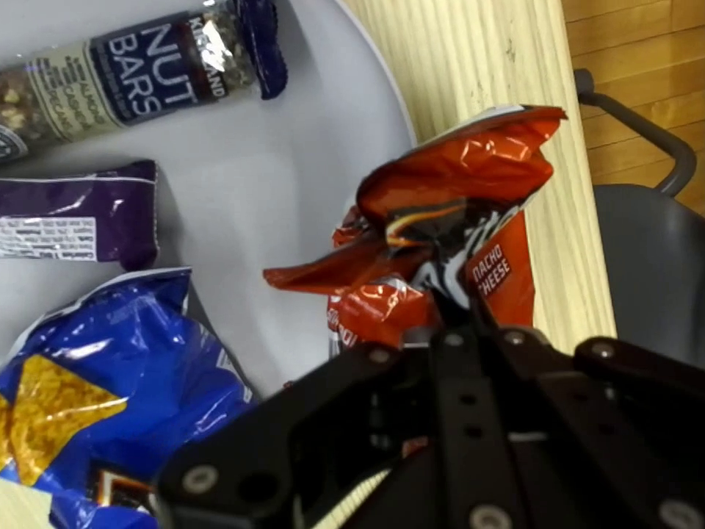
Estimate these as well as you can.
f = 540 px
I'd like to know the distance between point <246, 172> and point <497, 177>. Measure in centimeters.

Around 13 centimeters.

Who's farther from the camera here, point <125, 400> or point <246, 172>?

Point <246, 172> lies farther out.

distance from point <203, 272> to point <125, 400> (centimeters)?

Close to 7 centimeters.

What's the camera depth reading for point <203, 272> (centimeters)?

That's 26 centimeters.

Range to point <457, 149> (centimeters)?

About 16 centimeters.

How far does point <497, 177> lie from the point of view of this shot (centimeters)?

16 centimeters.

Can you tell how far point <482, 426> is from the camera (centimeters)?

Around 9 centimeters.

